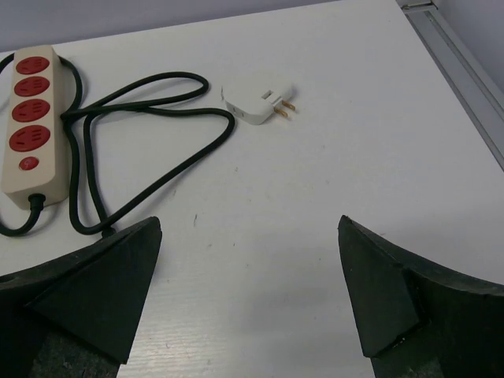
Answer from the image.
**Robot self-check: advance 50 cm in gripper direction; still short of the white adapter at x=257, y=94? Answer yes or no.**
No.

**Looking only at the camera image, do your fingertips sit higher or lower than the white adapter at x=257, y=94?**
In the camera image, the fingertips appear lower than the white adapter at x=257, y=94.

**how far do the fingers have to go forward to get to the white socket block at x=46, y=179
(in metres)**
0.099 m from the fingertips.

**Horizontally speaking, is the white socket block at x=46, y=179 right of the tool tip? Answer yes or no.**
No.

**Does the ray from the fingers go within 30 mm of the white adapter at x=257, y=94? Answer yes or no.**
No.

